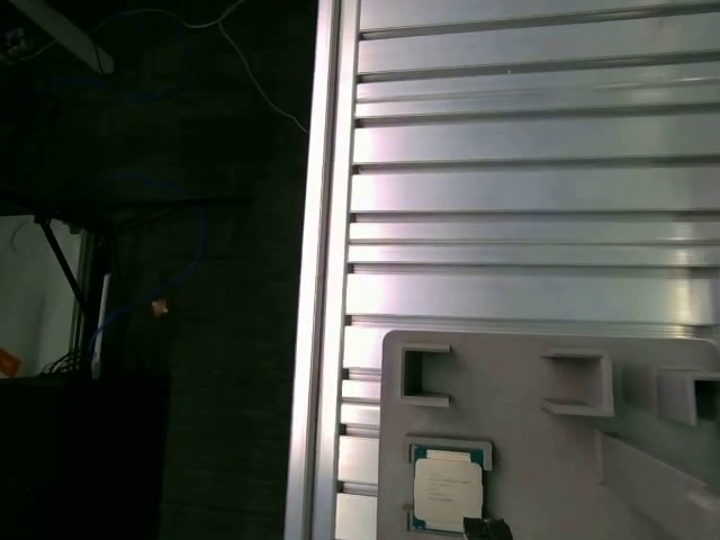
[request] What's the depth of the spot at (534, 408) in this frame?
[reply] About 0.303m.
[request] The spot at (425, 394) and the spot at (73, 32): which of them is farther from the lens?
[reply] The spot at (73, 32).
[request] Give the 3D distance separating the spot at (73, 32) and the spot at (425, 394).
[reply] About 1.453m.
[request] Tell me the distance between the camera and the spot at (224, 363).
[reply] About 1.115m.
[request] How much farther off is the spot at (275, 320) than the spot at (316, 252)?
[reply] About 0.783m.
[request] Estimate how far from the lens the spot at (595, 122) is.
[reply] About 0.320m.
